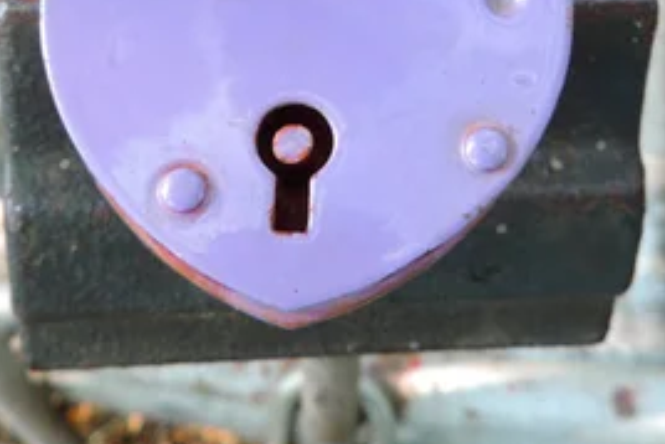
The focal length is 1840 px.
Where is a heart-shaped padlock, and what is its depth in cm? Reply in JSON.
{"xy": [306, 40], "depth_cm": 17.0}
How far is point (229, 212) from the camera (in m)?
0.167
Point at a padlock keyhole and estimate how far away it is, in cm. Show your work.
Location: (294, 159)
Endpoints: (289, 231), (296, 105)
Size in the image = √((296 − 289)² + (231 − 105)²) = 126 px
Real size ≈ 1.2 cm
Distance = focal length × real size / size in the image = 1840 × 1.2 / 126 = 17.5 cm
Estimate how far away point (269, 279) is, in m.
0.166
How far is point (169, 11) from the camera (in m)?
0.171
